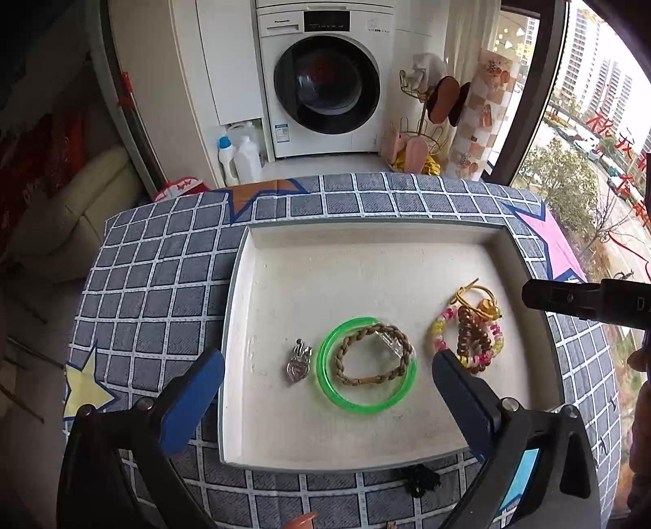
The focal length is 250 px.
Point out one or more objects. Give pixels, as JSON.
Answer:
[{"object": "green bangle", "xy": [368, 366]}]

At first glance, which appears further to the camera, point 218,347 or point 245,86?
point 245,86

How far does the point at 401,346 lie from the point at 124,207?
1.257m

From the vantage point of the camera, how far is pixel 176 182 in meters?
0.896

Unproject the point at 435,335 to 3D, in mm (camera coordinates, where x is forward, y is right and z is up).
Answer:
(194, 90, -48)

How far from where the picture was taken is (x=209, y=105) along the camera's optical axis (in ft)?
2.871

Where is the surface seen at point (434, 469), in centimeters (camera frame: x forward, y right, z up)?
(14.5, 8.6, -15.4)

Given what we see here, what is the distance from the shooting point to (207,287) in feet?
0.780

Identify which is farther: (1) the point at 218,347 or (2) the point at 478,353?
(1) the point at 218,347

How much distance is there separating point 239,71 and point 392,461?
4.435 ft

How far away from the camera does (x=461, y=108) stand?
746mm

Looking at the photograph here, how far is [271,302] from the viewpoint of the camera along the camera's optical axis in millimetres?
225

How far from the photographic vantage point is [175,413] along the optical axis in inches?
2.46

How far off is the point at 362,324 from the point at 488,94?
942mm

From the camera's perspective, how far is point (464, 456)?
0.148 metres

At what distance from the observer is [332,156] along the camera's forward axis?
4.313 feet

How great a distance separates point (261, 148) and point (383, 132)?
2.201ft
